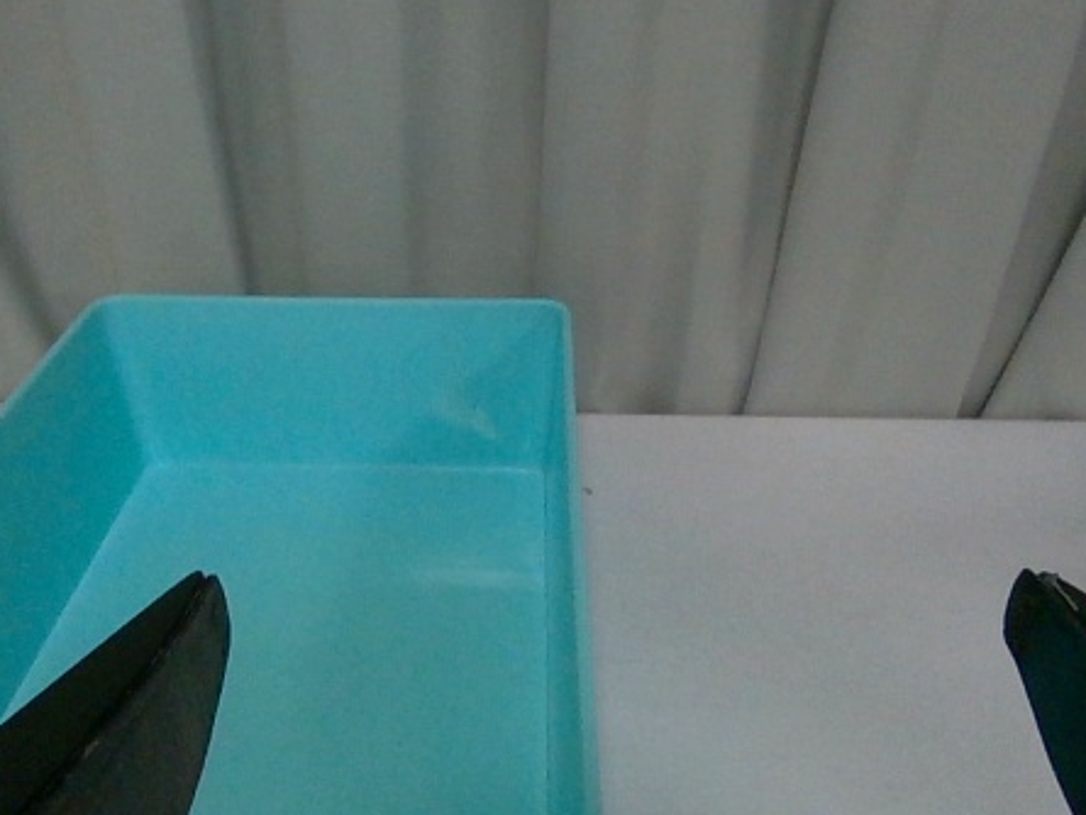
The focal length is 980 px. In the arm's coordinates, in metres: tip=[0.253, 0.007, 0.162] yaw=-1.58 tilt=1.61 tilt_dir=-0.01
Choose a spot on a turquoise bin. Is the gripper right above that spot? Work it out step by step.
Turquoise bin: at (579, 581)
Going straight down, the gripper lands: below the picture
Gap right in the picture: about 0.014 m
Gap up in the picture: about 0.170 m
Picture right, in the arm's axes = (cos(yaw), sin(yaw)) = (cos(-1.58), sin(-1.58)) = (-0.009, -1.000)
Picture up, in the arm's axes = (-sin(yaw), cos(yaw)) = (1.000, -0.009)
Move = gap right * picture right + gap up * picture up = 0.014 * (-0.009, -1.000) + 0.170 * (1.000, -0.009) = (0.170, -0.016) m
Goal = tip + move = (0.253, 0.007) + (0.170, -0.016) = (0.423, -0.009) m
Distance to move = sqrt(0.170^2 + (-0.016)^2) = 0.171 m
Lined up (within 0.02 m)? 0.171 >= 0.02, so no
